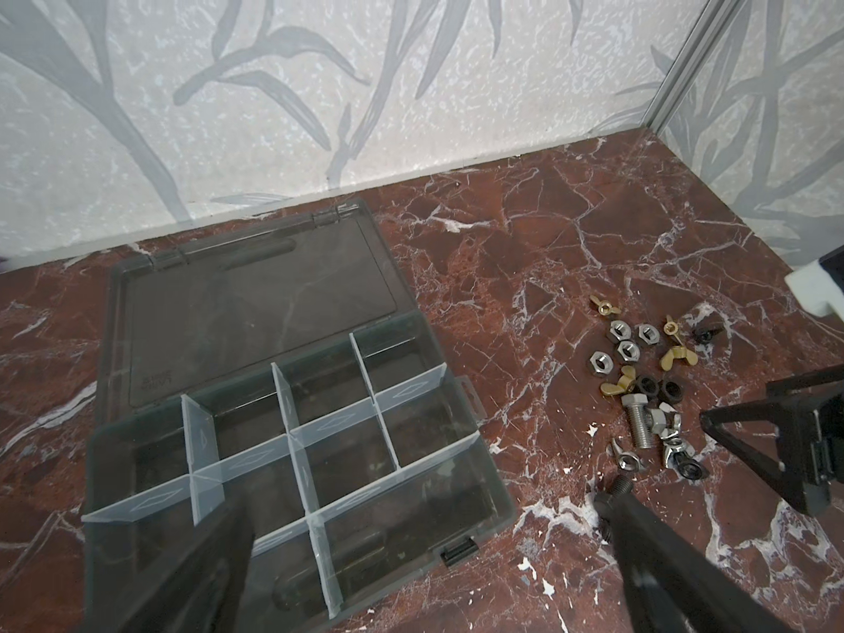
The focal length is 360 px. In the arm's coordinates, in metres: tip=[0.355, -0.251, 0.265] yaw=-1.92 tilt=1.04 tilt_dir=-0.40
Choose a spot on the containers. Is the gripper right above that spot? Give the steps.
Containers: at (336, 443)
Going straight down, the gripper lands at: (406, 549)
Gap right in the picture ≈ -0.070 m
Gap up in the picture ≈ 0.082 m
Picture right, in the arm's axes = (cos(yaw), sin(yaw)) = (cos(-1.92), sin(-1.92)) = (-0.342, -0.940)
Picture up, in the arm's axes = (-sin(yaw), cos(yaw)) = (0.940, -0.342)
Move = gap right × picture right + gap up × picture up = -0.070 × (-0.342, -0.940) + 0.082 × (0.940, -0.342) = (0.101, 0.038) m
Goal = tip + move = (0.355, -0.251) + (0.101, 0.038) = (0.456, -0.213) m
Distance to move = √(0.101² + 0.038²) = 0.108 m
Lined up (within 0.02 m)? 0.108 ≥ 0.02, so no
